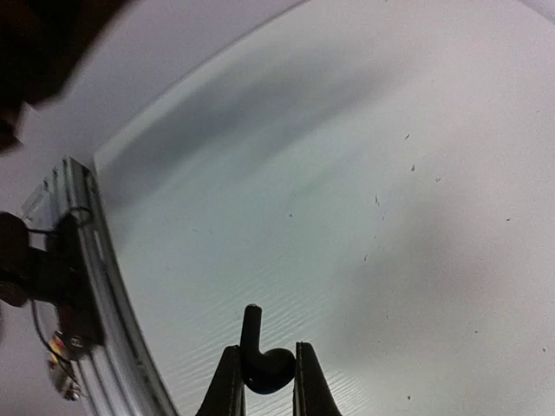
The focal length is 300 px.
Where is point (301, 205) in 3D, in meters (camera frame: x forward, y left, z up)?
(0.295, -0.030, 0.003)

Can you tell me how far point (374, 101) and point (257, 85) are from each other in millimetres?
159

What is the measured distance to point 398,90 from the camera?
0.306 metres

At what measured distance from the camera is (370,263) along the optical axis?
9.94 inches

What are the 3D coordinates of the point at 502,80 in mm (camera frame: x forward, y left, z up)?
(265, -282, 157)

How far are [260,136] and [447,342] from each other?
0.952 feet

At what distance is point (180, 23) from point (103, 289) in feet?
1.202

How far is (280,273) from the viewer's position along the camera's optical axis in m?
0.277

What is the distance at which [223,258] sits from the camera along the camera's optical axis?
11.86 inches

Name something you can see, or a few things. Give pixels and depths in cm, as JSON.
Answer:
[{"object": "metal rail", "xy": [106, 288], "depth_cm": 32.8}, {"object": "black stemmed earbud", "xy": [260, 360], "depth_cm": 8.8}]

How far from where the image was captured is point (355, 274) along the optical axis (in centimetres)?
25.4

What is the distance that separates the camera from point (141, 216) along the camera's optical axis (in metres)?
0.362

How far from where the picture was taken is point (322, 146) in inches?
12.26

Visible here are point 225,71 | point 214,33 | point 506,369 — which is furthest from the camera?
point 225,71

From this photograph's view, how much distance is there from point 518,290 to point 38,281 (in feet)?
1.551

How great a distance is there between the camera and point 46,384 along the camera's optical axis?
12.46 inches

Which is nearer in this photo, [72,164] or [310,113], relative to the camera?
[310,113]
